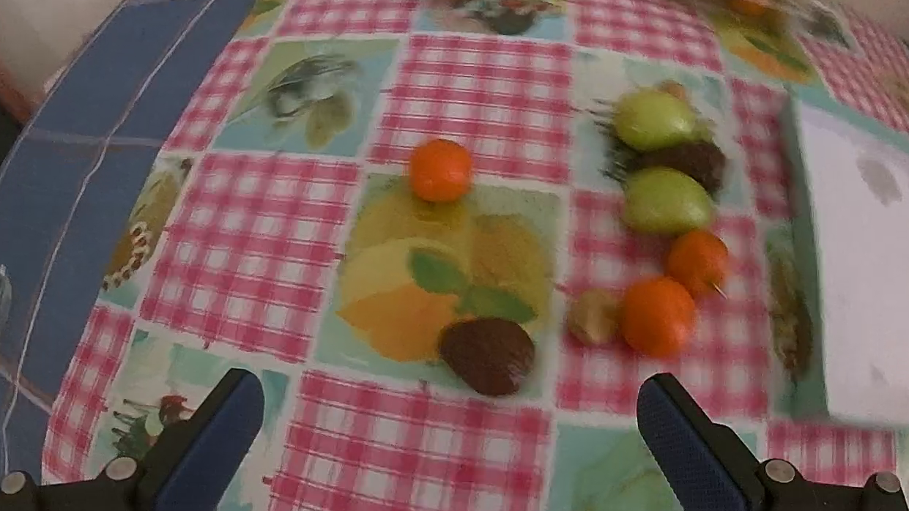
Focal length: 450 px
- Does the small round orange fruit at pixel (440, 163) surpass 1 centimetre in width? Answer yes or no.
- yes
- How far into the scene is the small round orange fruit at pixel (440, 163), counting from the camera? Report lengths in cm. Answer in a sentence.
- The photo places the small round orange fruit at pixel (440, 163) at a depth of 23.3 centimetres.
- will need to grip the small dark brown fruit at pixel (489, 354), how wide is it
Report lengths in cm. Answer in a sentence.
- Edge to edge, the small dark brown fruit at pixel (489, 354) spans 4.1 centimetres.
